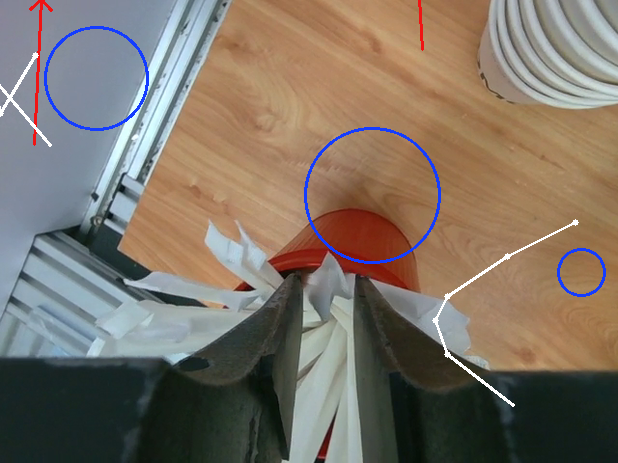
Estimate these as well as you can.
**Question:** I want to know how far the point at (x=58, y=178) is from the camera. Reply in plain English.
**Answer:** Roughly 380 mm.

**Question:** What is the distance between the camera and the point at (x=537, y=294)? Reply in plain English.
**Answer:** Approximately 316 mm.

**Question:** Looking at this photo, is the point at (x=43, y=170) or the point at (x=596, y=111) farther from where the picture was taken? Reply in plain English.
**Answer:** Looks like the point at (x=43, y=170).

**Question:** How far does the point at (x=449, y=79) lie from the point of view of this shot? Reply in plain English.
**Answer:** 301 mm or so.

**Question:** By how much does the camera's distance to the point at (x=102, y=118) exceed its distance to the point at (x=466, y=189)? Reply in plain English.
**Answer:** 71 mm more distance.

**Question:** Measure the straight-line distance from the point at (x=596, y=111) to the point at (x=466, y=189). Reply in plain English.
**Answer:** Looks like 104 mm.

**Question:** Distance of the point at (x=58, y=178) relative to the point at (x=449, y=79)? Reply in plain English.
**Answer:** Roughly 340 mm in a straight line.

